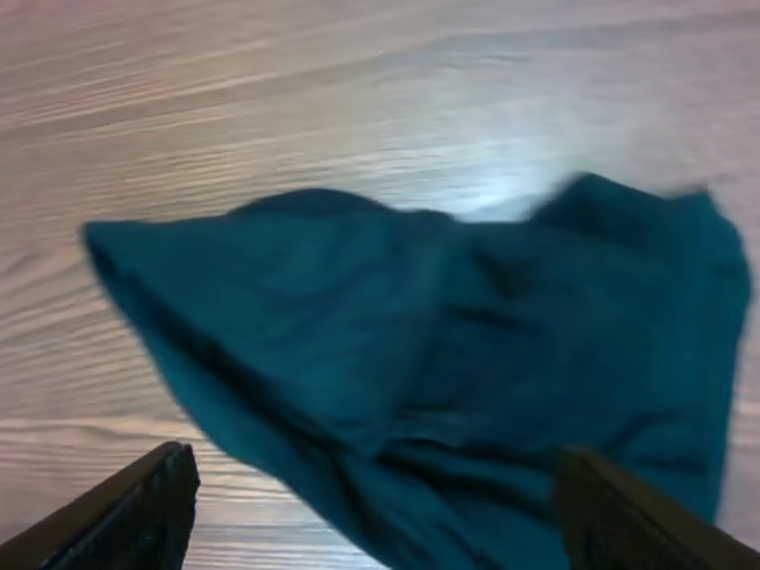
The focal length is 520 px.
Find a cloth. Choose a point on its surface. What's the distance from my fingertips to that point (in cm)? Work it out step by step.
Where the fingertips would meet: pixel (372, 471), depth: about 9.5 cm
Cloth: pixel (395, 349), depth: about 30.0 cm
Ahead = object depth - fingertip depth = 30.0 - 9.5 = 20.5 cm
Right of the fingertips: about 1.2 cm
Down from the fingertips: about 0.4 cm
Straight-line distance = sqrt(ahead^2 + right^2 + down^2) = sqrt(20.5^2 + 1.2^2 + 0.4^2) = 20.5 cm
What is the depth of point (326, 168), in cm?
32.2
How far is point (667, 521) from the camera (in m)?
0.06
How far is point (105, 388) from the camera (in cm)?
35.1
